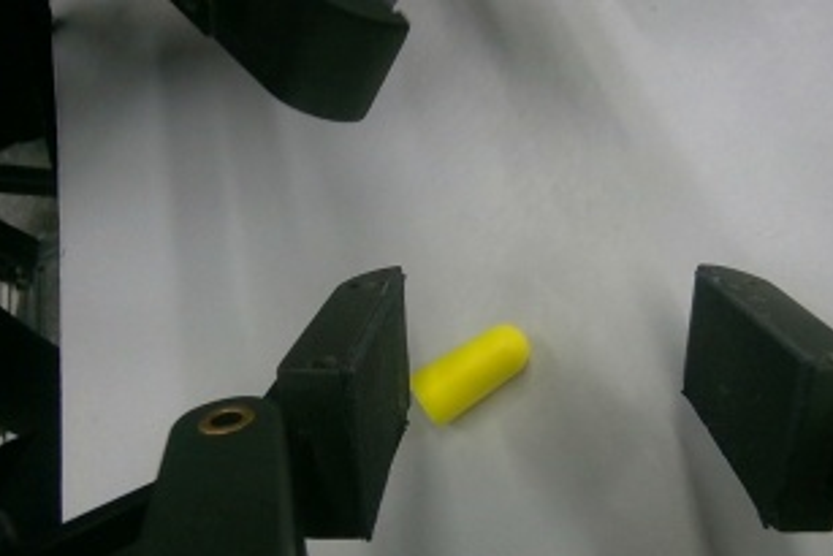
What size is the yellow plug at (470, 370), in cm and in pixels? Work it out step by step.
Physical size ≈ 2.5 cm
Edges: (422, 403), (526, 334)
Size in pixels = √((526 − 422)² + (403 − 334)²) = 125 px
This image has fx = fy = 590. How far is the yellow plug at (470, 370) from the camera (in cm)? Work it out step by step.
Distance from the camera = focal length × physical size ÷ size in pixels = 590 × 2.5 ÷ 125 = 11.8 cm
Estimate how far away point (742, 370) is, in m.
0.076
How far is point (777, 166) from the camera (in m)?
0.127
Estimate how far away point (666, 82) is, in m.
0.143
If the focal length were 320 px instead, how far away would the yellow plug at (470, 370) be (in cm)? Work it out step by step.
Distance from the camera = focal length × physical size ÷ size in pixels = 320 × 2.5 ÷ 125 = 6.4 cm
